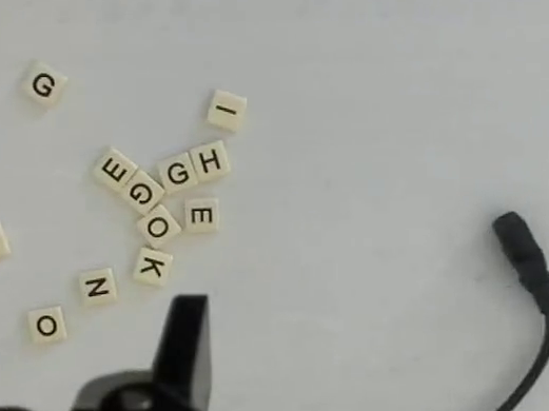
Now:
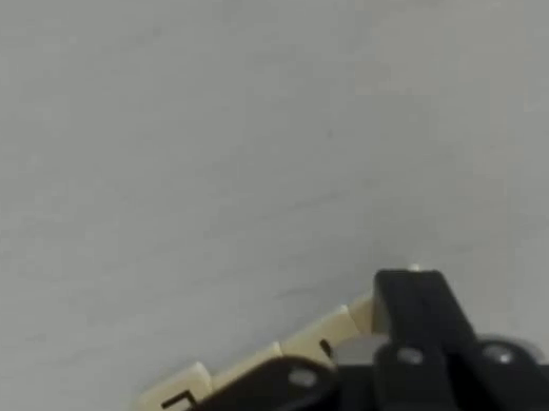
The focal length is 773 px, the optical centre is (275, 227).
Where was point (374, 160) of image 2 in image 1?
out of view
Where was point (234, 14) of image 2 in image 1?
out of view
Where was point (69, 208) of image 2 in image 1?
out of view
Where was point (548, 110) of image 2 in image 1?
[64, 174]
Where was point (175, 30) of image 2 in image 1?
out of view
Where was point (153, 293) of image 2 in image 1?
out of view
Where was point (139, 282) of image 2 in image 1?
out of view
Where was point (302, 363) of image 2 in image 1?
on the gripper
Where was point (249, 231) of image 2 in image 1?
out of view
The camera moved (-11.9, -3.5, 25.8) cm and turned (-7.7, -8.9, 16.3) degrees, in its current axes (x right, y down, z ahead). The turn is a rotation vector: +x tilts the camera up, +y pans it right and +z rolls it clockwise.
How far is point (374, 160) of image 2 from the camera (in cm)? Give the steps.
Same point in image 1: out of view, so can't triangulate
Depth by eye ≈ 16.9 cm
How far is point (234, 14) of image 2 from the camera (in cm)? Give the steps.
Same point in image 1: out of view, so can't triangulate
Depth by eye ≈ 16.1 cm
